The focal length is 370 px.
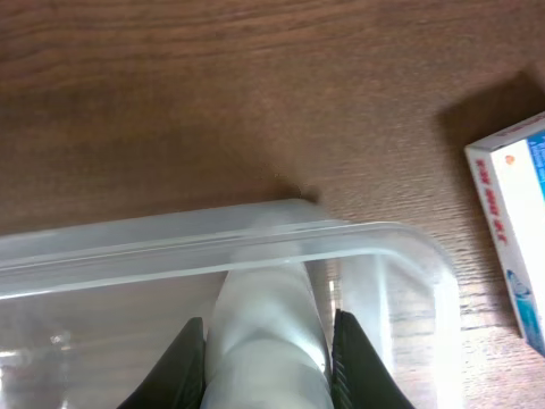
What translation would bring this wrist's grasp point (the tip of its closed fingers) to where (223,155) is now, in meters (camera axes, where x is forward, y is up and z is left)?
(0.088, 0.059, 0.018)

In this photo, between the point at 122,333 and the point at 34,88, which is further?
the point at 122,333

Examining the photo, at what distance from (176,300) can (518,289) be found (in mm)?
179

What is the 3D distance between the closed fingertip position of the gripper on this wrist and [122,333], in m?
0.13

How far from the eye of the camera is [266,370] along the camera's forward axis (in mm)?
73

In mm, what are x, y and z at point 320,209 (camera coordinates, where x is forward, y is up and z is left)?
(193, -3, -25)

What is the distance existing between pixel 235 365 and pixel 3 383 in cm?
19.9

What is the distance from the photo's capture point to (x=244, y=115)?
18.0cm

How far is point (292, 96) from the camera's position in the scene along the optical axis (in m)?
0.18

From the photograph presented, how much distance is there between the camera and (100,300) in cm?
19.1

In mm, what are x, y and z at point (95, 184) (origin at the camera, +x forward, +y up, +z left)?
(179, 10, 89)

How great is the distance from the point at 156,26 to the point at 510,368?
0.27 m

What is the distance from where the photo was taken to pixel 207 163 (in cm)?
18.3

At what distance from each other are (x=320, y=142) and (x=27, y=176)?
147mm

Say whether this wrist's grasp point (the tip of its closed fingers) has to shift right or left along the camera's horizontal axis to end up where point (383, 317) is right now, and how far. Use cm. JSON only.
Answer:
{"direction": "right", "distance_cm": 6.3}

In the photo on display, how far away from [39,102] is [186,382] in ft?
0.53

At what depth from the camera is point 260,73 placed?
177 millimetres

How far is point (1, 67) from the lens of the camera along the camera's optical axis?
0.16 m

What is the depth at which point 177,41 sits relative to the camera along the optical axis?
6.69 inches

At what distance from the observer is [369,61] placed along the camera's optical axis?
0.18m

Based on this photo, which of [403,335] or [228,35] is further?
[403,335]

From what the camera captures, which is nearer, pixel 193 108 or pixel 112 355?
pixel 193 108

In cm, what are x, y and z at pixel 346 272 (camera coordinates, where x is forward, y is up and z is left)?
(19.4, -3.5, -3.8)

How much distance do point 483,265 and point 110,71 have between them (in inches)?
8.60

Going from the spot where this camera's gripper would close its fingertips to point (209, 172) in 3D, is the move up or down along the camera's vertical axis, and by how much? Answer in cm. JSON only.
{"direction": "up", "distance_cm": 5.1}
